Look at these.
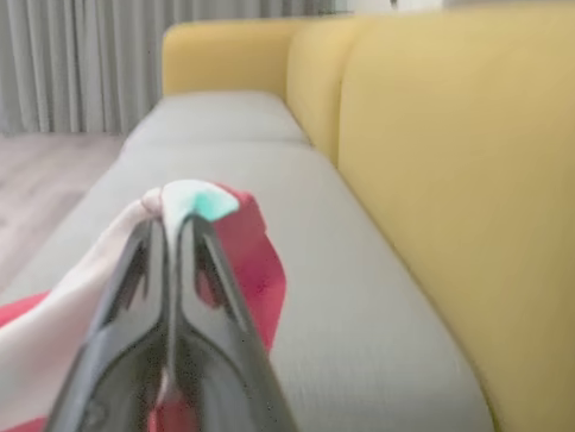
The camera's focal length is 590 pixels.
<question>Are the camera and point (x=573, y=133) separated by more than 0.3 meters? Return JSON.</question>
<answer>{"answer": true}</answer>
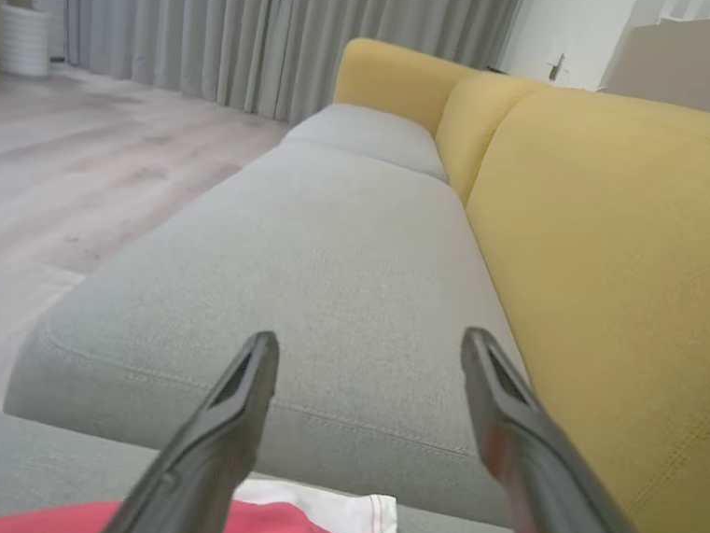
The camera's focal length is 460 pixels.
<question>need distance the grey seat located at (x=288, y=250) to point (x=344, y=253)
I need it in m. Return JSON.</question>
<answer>{"answer_m": 0.082}</answer>
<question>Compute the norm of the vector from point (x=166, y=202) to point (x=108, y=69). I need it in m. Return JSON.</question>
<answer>{"answer_m": 2.382}</answer>
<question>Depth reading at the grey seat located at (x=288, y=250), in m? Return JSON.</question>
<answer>{"answer_m": 0.629}</answer>
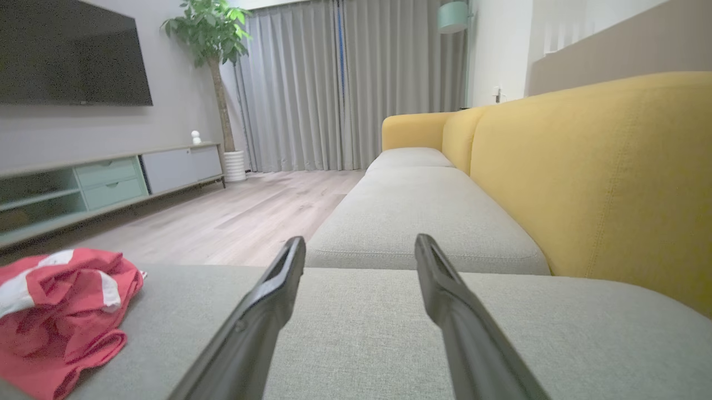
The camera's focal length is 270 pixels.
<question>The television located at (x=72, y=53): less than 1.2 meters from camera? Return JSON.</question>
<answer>{"answer": false}</answer>
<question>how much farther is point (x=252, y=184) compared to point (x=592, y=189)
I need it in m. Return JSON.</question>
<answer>{"answer_m": 2.679}</answer>
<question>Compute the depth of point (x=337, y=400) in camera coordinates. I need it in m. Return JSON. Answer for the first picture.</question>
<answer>{"answer_m": 0.567}</answer>
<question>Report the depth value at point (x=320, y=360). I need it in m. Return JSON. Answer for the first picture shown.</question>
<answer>{"answer_m": 0.593}</answer>
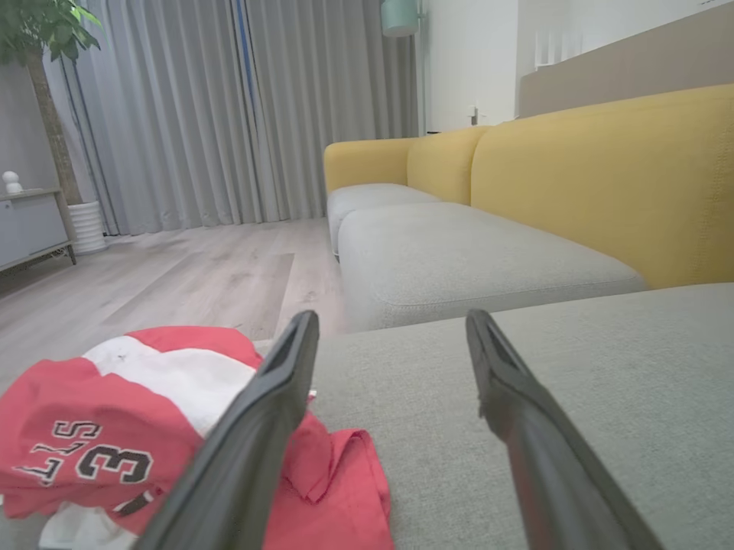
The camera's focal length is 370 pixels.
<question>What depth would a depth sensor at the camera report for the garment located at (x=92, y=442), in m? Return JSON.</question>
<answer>{"answer_m": 0.179}</answer>
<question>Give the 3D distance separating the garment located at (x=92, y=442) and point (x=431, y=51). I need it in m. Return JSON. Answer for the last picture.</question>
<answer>{"answer_m": 3.379}</answer>
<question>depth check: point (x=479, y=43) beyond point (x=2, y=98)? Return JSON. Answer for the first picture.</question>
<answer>{"answer": false}</answer>
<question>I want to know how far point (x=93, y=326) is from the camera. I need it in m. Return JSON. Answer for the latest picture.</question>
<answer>{"answer_m": 1.505}</answer>
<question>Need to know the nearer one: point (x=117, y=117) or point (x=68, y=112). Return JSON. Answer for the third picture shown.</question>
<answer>{"answer": "point (x=68, y=112)"}</answer>
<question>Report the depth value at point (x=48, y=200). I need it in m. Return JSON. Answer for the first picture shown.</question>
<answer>{"answer_m": 2.164}</answer>
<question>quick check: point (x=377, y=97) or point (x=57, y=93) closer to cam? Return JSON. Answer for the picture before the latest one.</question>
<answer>{"answer": "point (x=57, y=93)"}</answer>
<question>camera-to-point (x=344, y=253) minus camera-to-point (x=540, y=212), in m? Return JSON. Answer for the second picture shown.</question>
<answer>{"answer_m": -0.119}</answer>
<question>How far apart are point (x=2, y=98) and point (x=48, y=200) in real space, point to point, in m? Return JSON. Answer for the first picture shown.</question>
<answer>{"answer_m": 1.681}</answer>
